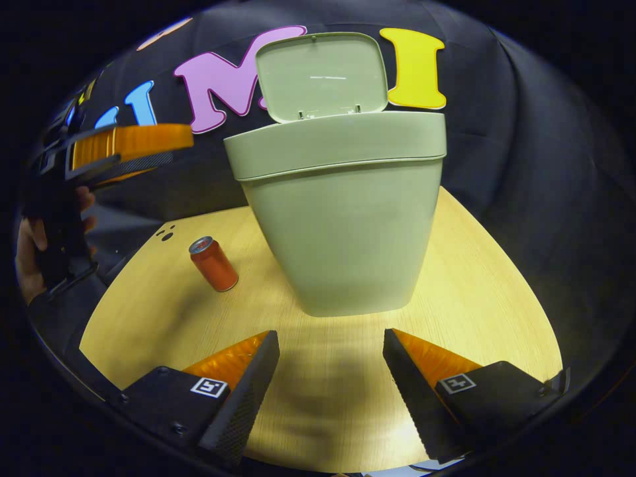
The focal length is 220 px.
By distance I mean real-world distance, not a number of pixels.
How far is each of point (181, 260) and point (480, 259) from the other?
0.74m

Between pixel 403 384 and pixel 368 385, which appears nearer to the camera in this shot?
pixel 403 384

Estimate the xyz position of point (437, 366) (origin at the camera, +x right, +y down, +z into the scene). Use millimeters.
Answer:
(62, 76, 79)

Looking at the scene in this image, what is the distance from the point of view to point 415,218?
0.624ft

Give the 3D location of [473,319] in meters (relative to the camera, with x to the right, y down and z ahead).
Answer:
(0.236, 0.139, 0.236)

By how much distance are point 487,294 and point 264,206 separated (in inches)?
14.54

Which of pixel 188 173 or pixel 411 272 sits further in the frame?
pixel 188 173

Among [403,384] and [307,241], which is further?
[307,241]

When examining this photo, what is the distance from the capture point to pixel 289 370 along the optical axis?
0.24 metres

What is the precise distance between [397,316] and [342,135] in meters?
0.28

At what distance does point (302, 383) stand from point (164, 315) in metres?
0.35

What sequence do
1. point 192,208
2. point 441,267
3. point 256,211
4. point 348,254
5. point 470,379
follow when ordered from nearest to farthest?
point 470,379 → point 256,211 → point 348,254 → point 441,267 → point 192,208

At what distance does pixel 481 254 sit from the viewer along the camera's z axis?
1.099ft

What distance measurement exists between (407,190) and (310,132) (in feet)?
0.32

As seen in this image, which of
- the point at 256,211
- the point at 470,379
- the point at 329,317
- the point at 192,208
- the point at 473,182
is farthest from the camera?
the point at 192,208

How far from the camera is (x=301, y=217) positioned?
0.634ft

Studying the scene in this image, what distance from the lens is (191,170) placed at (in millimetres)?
548

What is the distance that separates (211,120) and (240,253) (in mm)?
410

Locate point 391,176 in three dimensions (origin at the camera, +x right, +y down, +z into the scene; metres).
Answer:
(0.061, -0.059, 0.162)

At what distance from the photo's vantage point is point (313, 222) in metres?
0.20

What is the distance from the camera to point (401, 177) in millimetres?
162

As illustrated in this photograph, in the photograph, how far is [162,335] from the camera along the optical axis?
0.31 meters

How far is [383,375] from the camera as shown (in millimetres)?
209
